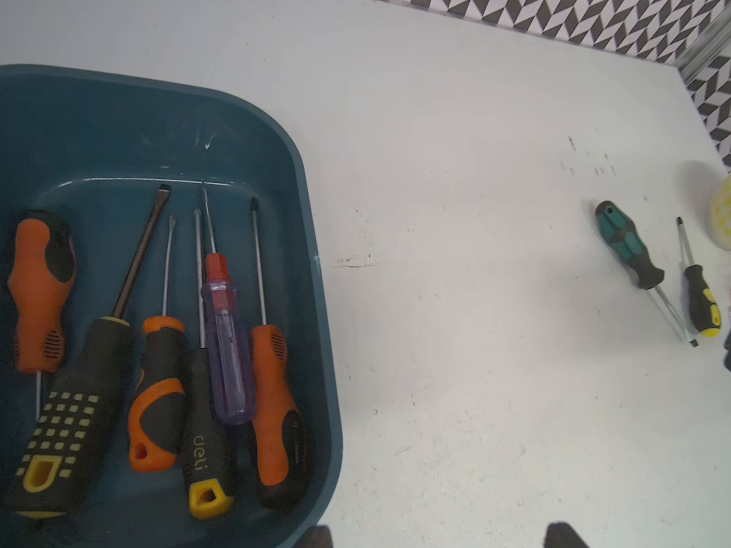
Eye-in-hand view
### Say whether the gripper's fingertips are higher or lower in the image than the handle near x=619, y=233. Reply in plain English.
In the image, the gripper's fingertips appear lower than the handle near x=619, y=233.

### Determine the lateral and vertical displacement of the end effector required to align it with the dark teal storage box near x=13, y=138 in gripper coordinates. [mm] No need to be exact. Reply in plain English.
Aligning the claw with the dark teal storage box near x=13, y=138 in the gripper's frame takes 216 millimetres to the left and 83 millimetres up.

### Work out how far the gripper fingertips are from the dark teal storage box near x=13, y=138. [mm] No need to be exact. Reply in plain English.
My estimate: 277 millimetres.

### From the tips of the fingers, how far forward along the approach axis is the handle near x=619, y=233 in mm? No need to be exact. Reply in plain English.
Around 321 millimetres to go.

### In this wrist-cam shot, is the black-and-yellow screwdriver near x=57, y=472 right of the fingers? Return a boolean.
False

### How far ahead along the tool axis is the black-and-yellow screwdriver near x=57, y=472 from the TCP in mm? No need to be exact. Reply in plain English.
59 millimetres in the pointing direction.

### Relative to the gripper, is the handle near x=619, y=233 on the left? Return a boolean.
False

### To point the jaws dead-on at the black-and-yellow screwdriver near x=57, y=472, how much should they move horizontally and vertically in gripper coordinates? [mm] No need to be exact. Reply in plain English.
Shift 168 millimetres to the left and 46 millimetres down.

